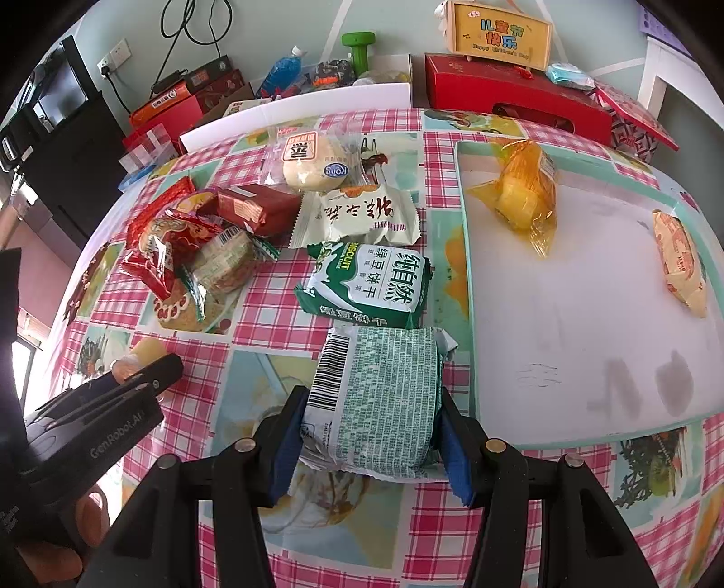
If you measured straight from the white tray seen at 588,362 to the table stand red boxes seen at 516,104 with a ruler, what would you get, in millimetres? roughly 408 mm
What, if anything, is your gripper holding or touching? My gripper is holding a green and white packet with a barcode on its side.
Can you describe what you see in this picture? A black gripper reaches over a table with a pink checkered tablecloth, where wrapped snacks lie beside and on a white tray with a pale green rim, and boxes stand along the wall behind.
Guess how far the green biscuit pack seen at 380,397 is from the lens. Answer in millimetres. roughly 101 mm
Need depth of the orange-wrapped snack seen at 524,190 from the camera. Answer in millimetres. roughly 146 mm
